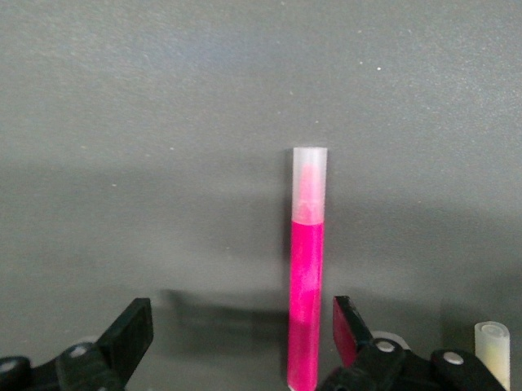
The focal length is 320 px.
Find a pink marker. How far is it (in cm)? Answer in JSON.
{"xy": [308, 159], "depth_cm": 14.8}
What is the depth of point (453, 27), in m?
0.14
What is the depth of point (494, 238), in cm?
16.3
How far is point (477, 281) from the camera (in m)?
0.17
